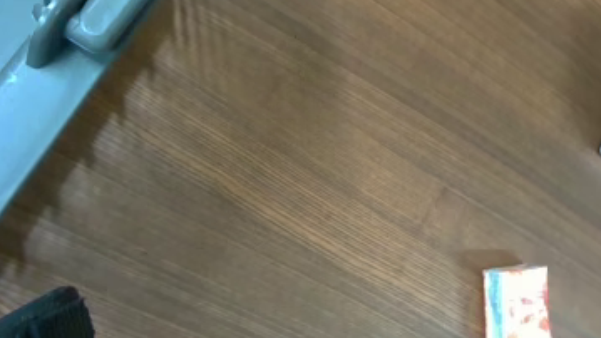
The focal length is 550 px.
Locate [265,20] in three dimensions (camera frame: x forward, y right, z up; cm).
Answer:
(42.5, -2.7, 11.7)

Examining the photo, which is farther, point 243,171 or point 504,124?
point 504,124

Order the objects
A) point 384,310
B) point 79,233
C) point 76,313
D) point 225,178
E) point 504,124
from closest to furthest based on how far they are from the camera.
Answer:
point 76,313 < point 79,233 < point 225,178 < point 384,310 < point 504,124

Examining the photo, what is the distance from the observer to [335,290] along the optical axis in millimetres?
427

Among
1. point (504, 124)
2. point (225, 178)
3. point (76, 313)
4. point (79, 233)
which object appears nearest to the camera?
point (76, 313)

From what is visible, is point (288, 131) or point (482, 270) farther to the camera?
point (482, 270)

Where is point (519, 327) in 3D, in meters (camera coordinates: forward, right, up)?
(0.436, 0.179, -0.129)

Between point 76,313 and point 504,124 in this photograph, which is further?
point 504,124

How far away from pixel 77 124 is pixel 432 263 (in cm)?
29.0

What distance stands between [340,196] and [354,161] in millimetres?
30

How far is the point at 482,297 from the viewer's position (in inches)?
18.20

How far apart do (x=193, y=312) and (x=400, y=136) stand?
209 millimetres

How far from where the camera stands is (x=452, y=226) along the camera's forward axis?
1.505 ft

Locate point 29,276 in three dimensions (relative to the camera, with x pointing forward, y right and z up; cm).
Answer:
(37.2, -17.0, -6.7)

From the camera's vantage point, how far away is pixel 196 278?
400 millimetres

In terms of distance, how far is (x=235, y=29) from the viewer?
1.371 ft

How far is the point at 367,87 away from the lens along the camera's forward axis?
1.460 feet

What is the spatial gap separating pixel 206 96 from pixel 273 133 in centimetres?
5.7

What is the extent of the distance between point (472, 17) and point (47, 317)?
465 mm

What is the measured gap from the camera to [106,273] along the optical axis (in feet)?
1.260

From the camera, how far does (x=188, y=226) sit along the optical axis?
1.313ft

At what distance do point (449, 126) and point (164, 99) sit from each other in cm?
23.6

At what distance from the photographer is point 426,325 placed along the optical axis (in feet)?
1.464
